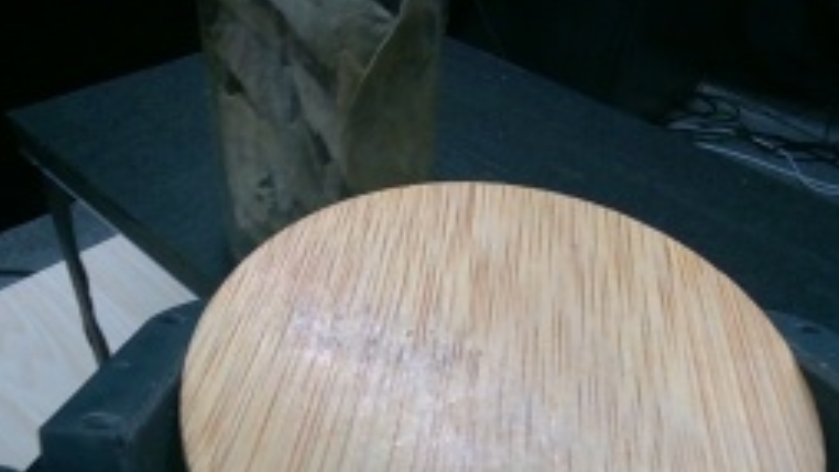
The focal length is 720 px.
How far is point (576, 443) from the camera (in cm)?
7.1
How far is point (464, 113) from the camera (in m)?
0.304
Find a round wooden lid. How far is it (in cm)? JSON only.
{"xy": [500, 450], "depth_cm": 7.0}
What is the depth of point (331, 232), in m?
0.092
